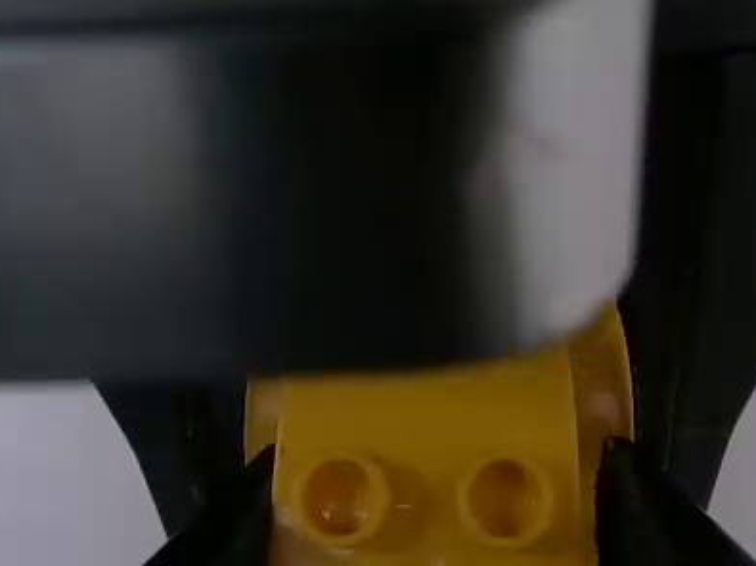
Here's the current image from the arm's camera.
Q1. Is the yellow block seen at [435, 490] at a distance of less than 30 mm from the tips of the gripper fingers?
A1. Yes

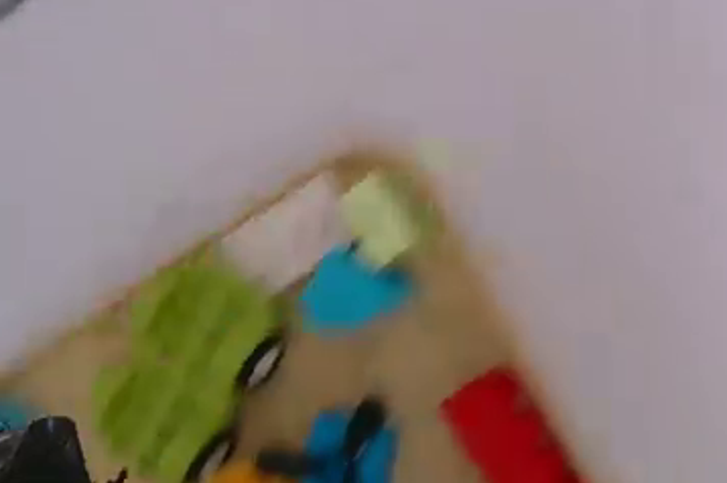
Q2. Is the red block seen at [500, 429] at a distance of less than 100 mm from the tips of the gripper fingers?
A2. No

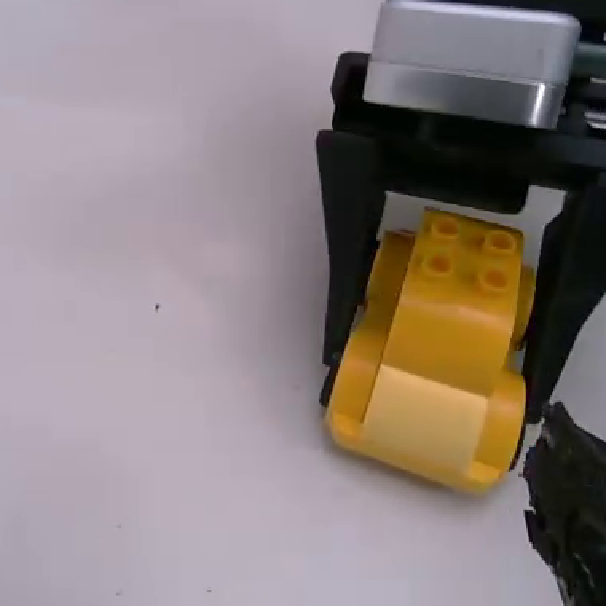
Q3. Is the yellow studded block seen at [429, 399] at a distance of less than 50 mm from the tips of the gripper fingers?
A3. No

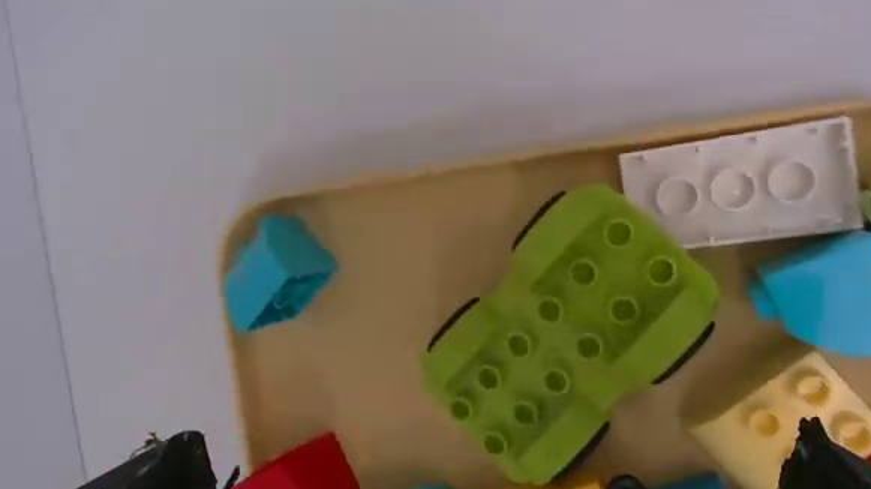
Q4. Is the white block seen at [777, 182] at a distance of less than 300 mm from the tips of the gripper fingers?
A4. Yes

